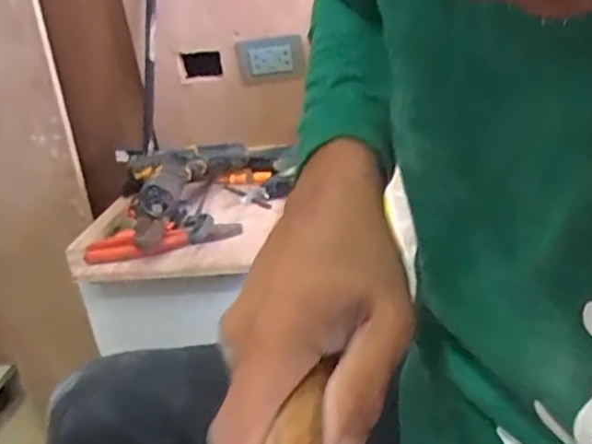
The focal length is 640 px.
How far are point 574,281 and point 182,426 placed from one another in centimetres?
35.9

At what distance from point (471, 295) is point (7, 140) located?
1011 millimetres

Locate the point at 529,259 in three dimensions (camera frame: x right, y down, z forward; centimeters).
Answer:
(9.0, 1.4, 24.1)

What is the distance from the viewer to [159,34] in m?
1.039

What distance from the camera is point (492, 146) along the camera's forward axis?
24.8 centimetres

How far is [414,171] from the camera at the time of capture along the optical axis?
31.5 centimetres

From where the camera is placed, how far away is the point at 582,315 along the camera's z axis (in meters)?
0.215

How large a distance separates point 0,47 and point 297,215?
100.1cm

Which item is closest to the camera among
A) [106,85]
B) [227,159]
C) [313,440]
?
[313,440]

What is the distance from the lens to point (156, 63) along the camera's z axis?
1.052 meters

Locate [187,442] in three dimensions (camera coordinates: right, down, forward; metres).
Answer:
(-0.082, 0.166, 0.486)

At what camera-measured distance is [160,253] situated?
813 mm

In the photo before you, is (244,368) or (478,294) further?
(478,294)

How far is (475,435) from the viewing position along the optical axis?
305mm

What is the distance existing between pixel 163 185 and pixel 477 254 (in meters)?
0.625

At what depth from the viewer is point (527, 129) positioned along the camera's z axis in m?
0.226

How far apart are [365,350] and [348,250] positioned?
46 millimetres

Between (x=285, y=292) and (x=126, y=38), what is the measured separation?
3.090ft

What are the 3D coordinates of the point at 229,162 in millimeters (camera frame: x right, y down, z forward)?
(-101, -91, 985)

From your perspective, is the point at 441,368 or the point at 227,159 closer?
the point at 441,368

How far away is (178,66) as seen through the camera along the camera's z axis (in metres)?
1.069

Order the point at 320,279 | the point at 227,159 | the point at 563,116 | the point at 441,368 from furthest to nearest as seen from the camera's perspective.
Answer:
the point at 227,159, the point at 441,368, the point at 320,279, the point at 563,116

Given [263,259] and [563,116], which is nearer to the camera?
[563,116]
